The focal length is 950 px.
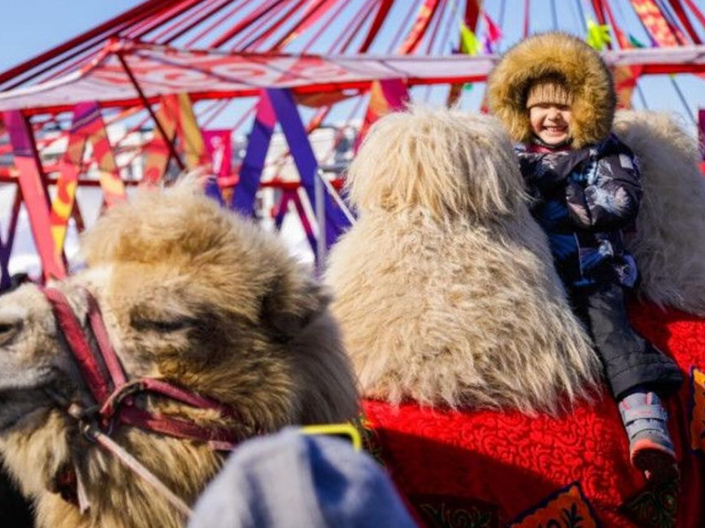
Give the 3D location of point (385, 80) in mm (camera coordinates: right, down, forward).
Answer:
(230, -1301, 6675)

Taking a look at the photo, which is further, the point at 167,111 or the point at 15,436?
the point at 167,111

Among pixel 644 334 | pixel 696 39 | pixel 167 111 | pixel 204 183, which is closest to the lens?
pixel 204 183

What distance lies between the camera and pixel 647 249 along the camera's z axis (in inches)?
90.1

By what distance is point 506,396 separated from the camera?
1793mm

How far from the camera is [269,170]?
17214 mm

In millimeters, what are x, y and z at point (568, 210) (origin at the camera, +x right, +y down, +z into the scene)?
(484, -121, 2113)

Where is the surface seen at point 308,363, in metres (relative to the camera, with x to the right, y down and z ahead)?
(-0.07, 0.15, 1.48)

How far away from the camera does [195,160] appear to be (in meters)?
7.20

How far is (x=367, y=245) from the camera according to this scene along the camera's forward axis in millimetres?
1894

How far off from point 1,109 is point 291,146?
236 centimetres

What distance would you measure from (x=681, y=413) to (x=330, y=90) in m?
5.62

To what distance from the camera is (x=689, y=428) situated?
1.96m

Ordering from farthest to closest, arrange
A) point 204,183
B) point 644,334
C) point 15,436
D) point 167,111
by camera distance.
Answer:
1. point 167,111
2. point 644,334
3. point 204,183
4. point 15,436

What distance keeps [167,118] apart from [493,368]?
19.6 ft

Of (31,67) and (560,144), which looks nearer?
(560,144)

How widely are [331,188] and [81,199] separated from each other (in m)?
13.0

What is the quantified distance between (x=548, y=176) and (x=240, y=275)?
976mm

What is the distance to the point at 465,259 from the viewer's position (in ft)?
6.04

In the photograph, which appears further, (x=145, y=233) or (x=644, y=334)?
(x=644, y=334)

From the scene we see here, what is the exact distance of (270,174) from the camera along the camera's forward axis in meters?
17.4

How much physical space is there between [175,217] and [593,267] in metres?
1.02

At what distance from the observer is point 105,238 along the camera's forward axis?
1476 mm
